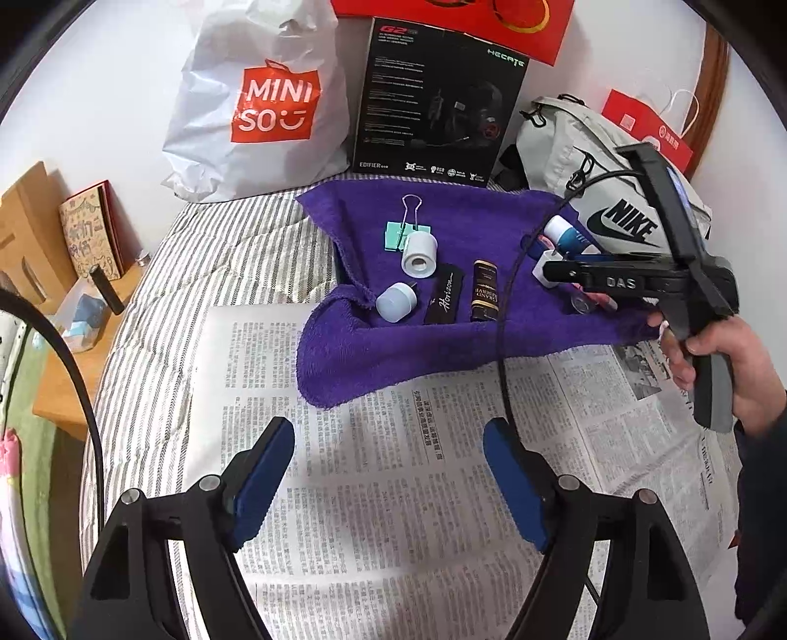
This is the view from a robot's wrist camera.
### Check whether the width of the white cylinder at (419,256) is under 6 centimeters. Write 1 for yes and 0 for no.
1

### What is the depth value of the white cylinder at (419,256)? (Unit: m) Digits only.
0.24

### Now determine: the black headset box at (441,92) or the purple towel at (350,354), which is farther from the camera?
black headset box

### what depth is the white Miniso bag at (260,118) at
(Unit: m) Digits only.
0.22

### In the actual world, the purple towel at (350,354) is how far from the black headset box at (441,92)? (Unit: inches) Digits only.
14

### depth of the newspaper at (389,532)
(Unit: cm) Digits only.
14

